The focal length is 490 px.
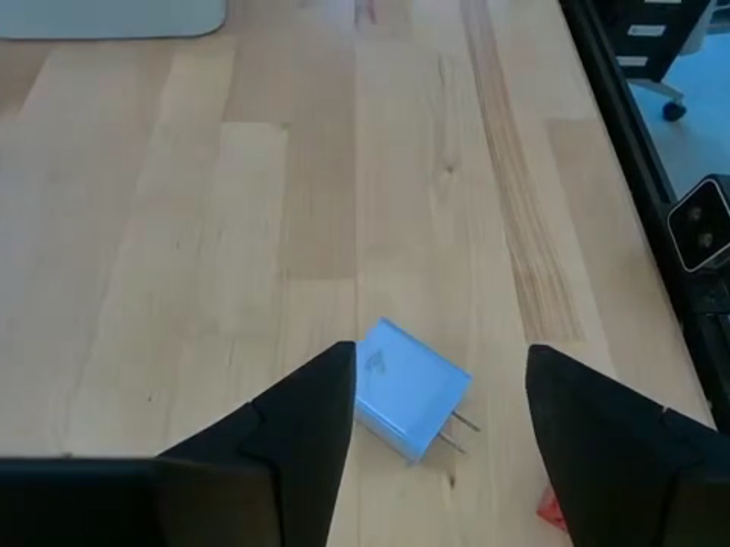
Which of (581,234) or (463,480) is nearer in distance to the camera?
(463,480)

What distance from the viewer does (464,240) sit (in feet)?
1.006

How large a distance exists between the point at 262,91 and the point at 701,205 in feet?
1.006

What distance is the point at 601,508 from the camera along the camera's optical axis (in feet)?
0.234

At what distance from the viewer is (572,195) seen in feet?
1.073

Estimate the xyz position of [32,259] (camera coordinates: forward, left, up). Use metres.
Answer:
(0.297, 0.193, 0.008)

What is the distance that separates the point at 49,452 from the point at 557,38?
18.29 inches

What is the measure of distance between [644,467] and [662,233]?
11.46 inches

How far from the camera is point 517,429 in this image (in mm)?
247

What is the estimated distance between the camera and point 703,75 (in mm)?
1573

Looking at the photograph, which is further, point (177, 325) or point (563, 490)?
point (177, 325)

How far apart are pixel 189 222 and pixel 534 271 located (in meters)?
0.215

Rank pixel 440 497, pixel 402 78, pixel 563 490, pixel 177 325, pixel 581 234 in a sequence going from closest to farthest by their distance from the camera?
pixel 563 490
pixel 440 497
pixel 177 325
pixel 581 234
pixel 402 78

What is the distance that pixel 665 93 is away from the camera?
1.503m

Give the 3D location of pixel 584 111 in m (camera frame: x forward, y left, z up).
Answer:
(0.370, -0.170, 0.125)

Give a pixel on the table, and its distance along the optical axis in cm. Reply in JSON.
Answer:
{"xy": [206, 228], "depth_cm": 30.9}

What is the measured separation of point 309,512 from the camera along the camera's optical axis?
2.89 inches

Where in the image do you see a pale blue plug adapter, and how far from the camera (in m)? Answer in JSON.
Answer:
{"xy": [411, 389], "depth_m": 0.228}

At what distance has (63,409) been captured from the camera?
0.824 ft
